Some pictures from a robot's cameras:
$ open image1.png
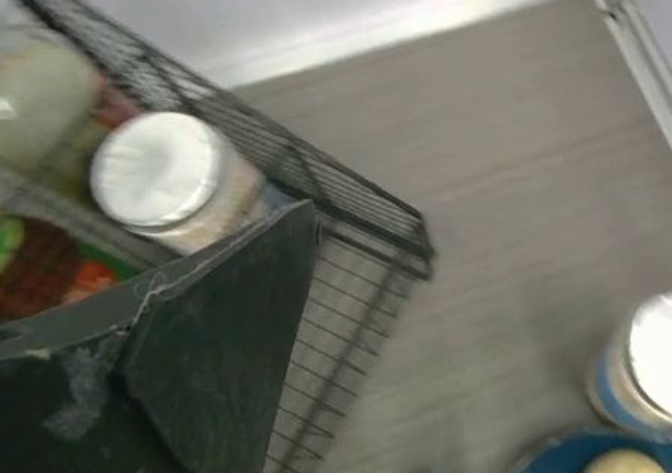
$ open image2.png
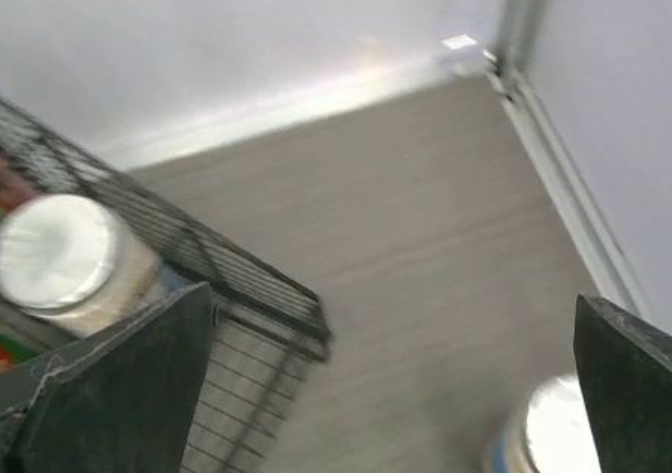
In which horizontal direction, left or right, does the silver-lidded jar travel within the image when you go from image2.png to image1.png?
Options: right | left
right

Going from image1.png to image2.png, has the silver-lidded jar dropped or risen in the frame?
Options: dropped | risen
dropped

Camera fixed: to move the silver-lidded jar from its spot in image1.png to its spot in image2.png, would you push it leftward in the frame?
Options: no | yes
yes

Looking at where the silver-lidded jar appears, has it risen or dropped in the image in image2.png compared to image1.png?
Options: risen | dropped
dropped

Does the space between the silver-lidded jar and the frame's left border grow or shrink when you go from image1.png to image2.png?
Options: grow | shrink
shrink

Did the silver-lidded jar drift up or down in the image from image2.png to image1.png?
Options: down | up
up

